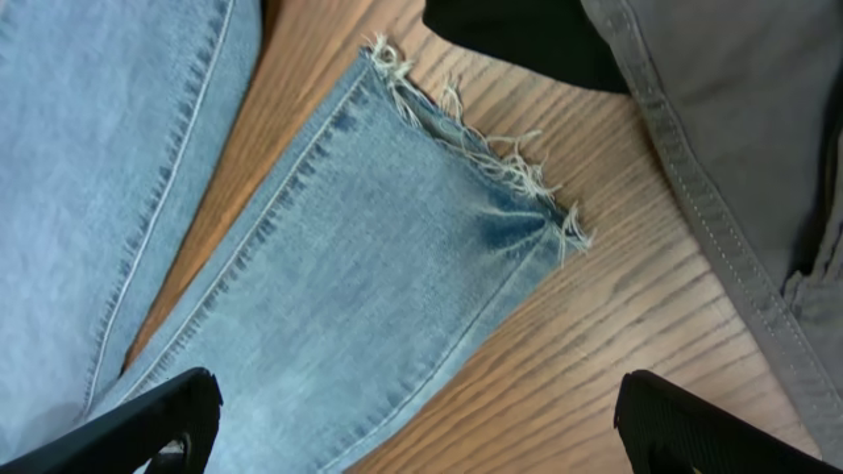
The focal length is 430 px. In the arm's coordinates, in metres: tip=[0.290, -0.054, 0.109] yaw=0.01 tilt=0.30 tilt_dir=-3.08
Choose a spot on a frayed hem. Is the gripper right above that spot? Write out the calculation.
Frayed hem: at (511, 169)
Where the gripper would land: (495, 205)
Offset right in the picture ≈ 0.006 m
Offset up in the picture ≈ 0.018 m
Picture right, in the arm's axes = (cos(yaw), sin(yaw)) = (cos(0.01), sin(0.01)) = (1.000, 0.010)
Picture up, in the arm's axes = (-sin(yaw), cos(yaw)) = (-0.010, 1.000)
Move = offset right × picture right + offset up × picture up = 0.006 × (1.000, 0.010) + 0.018 × (-0.010, 1.000) = (0.006, 0.018) m
Target = tip + move = (0.290, -0.054) + (0.006, 0.018) = (0.296, -0.036) m
Distance to move = √(0.006² + 0.018²) = 0.019 m
Lined up (within 0.02 m)? 0.019 < 0.02, so yes
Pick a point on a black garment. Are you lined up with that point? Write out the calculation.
Black garment: at (528, 38)
Where the gripper would land: (495, 205)
Offset right in the picture ≈ 0.008 m
Offset up in the picture ≈ 0.070 m
Picture right, in the arm's axes = (cos(yaw), sin(yaw)) = (cos(0.01), sin(0.01)) = (1.000, 0.010)
Picture up, in the arm's axes = (-sin(yaw), cos(yaw)) = (-0.010, 1.000)
Move = offset right × picture right + offset up × picture up = 0.008 × (1.000, 0.010) + 0.070 × (-0.010, 1.000) = (0.007, 0.070) m
Target = tip + move = (0.290, -0.054) + (0.007, 0.070) = (0.297, 0.016) m
Distance to move = √(0.007² + 0.070²) = 0.070 m
Lined up (within 0.02 m)? 0.070 ≥ 0.02, so no
